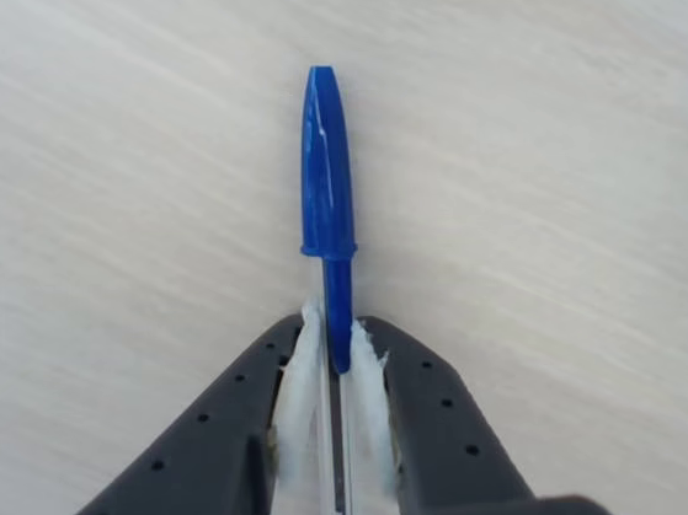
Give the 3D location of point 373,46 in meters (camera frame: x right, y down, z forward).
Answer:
(0.007, -0.052, 0.111)

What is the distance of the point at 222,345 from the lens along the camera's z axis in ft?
0.396

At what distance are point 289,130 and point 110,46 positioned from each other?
50 millimetres

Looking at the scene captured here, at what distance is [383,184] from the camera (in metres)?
0.113

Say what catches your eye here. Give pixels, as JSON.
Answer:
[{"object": "blue pen", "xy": [329, 218]}]

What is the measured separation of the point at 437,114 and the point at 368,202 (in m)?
0.027

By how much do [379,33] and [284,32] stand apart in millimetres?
23

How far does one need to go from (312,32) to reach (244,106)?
24 mm

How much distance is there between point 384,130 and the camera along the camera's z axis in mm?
112

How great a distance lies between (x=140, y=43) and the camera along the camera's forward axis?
0.112 m

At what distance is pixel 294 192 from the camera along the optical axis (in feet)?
0.378

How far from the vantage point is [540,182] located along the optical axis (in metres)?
0.111

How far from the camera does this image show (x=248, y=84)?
0.370ft

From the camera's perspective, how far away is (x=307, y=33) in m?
0.111

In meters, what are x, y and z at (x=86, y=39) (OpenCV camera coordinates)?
(-0.066, -0.056, 0.112)
